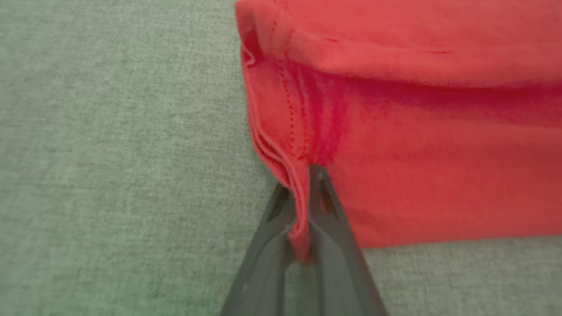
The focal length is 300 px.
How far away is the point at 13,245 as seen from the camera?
87 millimetres

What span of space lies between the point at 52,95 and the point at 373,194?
117mm

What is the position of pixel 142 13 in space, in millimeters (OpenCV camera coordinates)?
(-57, -60, 129)

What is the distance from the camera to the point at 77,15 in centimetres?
12.7

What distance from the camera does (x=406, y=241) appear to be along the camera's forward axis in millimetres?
97

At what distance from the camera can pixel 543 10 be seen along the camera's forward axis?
0.491ft

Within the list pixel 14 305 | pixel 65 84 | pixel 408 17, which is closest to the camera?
pixel 14 305

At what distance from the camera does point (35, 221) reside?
0.090 meters

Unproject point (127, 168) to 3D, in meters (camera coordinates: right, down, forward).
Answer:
(-0.048, 0.004, 0.097)

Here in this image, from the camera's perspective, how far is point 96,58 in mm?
116

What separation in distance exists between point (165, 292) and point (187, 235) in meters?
0.016

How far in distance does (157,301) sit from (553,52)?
0.189 m

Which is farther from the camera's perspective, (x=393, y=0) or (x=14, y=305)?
(x=393, y=0)

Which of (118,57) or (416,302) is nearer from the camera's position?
(416,302)

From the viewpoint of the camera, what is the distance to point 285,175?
0.312 feet

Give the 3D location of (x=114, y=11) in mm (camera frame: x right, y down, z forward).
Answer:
(-69, -61, 128)

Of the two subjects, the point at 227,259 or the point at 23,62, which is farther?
the point at 23,62

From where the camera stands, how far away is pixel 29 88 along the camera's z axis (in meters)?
0.109

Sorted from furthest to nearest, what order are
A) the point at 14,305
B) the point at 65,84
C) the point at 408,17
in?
the point at 408,17
the point at 65,84
the point at 14,305

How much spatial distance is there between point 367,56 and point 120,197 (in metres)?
0.103

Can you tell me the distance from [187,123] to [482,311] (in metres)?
0.113

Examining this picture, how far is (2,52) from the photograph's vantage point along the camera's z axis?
0.382 feet

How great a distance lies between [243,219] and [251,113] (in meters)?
0.037
